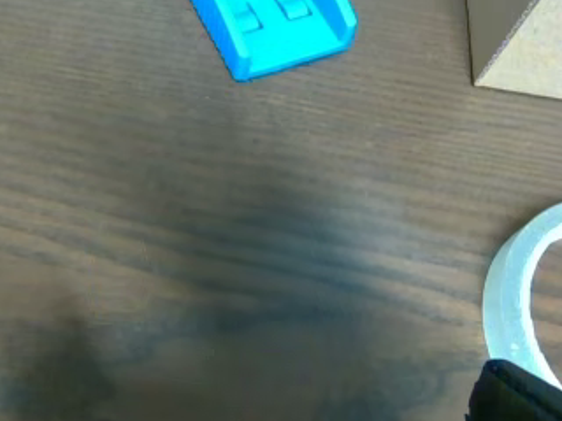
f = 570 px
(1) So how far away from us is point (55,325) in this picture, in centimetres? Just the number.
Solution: 17.0
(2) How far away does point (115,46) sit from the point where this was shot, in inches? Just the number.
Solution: 8.7
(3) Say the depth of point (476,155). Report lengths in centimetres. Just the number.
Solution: 22.6
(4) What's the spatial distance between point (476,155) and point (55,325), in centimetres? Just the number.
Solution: 16.3
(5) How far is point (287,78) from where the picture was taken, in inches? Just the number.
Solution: 9.0
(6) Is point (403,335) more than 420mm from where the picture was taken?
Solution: no
